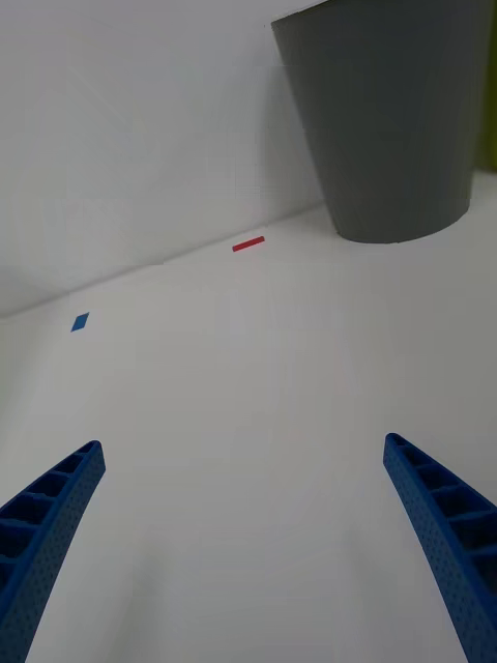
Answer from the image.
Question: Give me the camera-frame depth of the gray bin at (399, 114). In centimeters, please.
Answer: Around 35.6 cm

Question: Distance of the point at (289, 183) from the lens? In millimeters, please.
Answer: Around 564 mm

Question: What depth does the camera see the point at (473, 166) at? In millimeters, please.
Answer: Around 424 mm

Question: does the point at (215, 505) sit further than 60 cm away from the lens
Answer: Nope

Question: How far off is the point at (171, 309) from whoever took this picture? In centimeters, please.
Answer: Around 48.1 cm

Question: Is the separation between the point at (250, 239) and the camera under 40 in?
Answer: Yep

